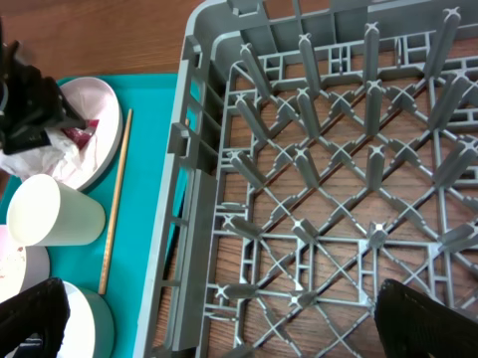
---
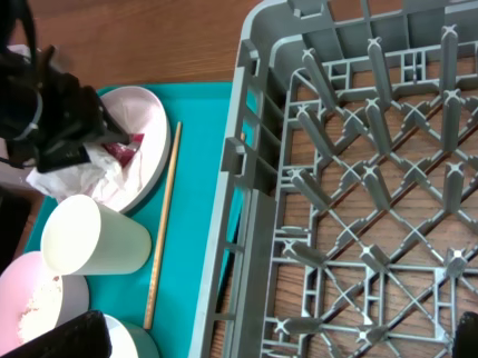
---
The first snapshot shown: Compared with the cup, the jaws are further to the right in the image.
